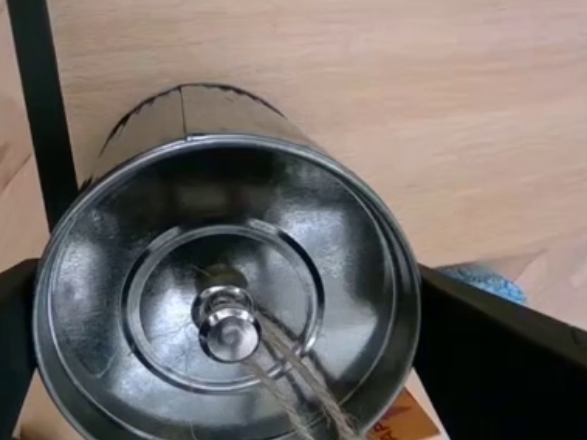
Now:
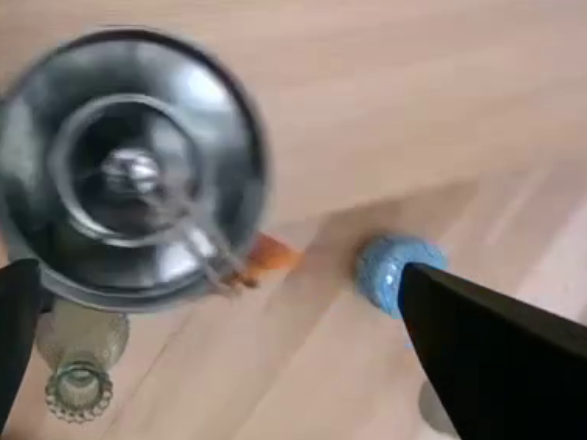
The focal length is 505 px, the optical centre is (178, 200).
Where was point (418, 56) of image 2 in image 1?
[565, 91]
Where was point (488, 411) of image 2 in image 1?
on the gripper
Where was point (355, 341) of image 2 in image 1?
hidden
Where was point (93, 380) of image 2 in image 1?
hidden
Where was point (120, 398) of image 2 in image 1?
hidden
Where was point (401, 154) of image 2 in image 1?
[523, 206]
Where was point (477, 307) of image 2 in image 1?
on the gripper
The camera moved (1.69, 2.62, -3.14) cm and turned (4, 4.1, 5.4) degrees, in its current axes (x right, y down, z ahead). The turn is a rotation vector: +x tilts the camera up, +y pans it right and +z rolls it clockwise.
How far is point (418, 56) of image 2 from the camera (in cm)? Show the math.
Match in image 1: (565, 91)
Lens distortion: small
With the camera's turn undone = (565, 91) rotated by (-4, -4.1, -5.4) degrees = (496, 100)
Parallax in x = 496 − 418 = 78 px
Pixels from centre = 496 − 178 = 318 px
Depth = (focal length × move right − pixels from centre × move ahead) / parallax = (505 × 1.69 − 318 × (-3.14)) / 78 = (853.45 − (-998.52)) / 78 = 1851.97 / 78 = 23.7 cm
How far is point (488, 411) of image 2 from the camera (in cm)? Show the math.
Match in image 1: it moves with the camera, so can't triangulate
Depth by eye ≈ 8.1 cm
